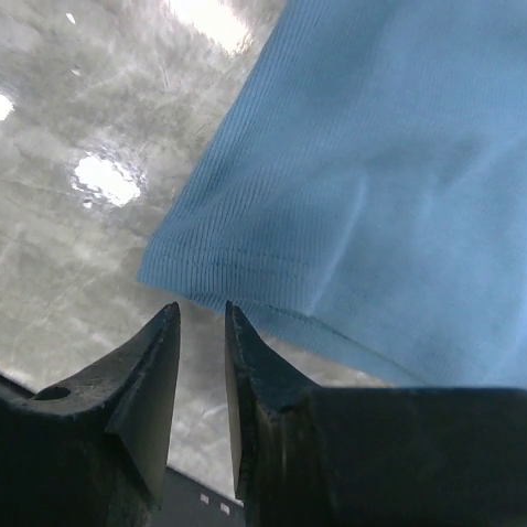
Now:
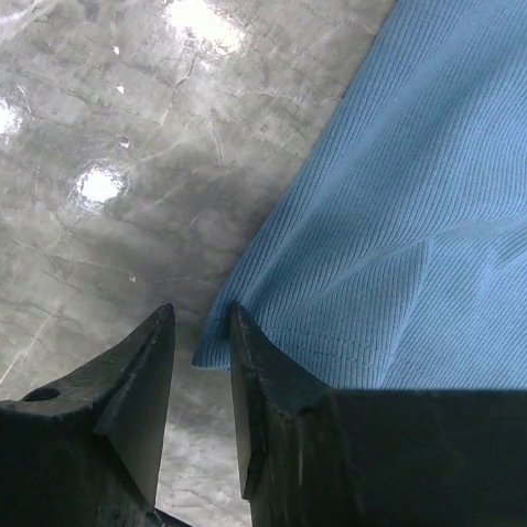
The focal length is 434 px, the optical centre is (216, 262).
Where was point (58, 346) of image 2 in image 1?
[21, 271]
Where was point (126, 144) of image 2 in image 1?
[77, 72]
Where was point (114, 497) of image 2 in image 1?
on the gripper
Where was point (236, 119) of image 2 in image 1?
[180, 46]
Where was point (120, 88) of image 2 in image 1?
[70, 16]
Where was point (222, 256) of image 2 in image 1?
[172, 182]
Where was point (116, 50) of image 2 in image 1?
out of view
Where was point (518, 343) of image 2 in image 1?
[466, 272]
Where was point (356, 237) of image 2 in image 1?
[296, 159]
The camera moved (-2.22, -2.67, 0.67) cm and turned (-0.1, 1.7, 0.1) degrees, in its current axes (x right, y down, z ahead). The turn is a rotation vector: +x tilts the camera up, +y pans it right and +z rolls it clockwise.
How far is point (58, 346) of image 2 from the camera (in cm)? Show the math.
Same point in image 1: (21, 271)
Lens distortion: small
Without the rotation = (21, 271) rotated by (0.1, -1.7, -0.1) degrees = (5, 271)
Parallax in y = 271 - 346 = -75 px
Pixels from centre = 271 - 262 = 9 px
Depth = (focal length × move down - pixels from centre × move ahead) / parallax = (434 × (-2.67) - 9 × 0.67) / (-75) = (-1158.78 - 6.03) / (-75) = -1164.81 / (-75) = 15.5 cm
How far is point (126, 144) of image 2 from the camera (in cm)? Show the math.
Same point in image 1: (77, 72)
Lens distortion: small
Without the rotation = (77, 72) rotated by (0.1, -1.7, -0.1) degrees = (62, 69)
Parallax in y = 69 - 144 = -75 px
Pixels from centre = 69 - 262 = -193 px
Depth = (focal length × move down - pixels from centre × move ahead) / parallax = (434 × (-2.67) - (-193) × 0.67) / (-75) = (-1158.78 - (-129.31)) / (-75) = -1029.47 / (-75) = 13.7 cm
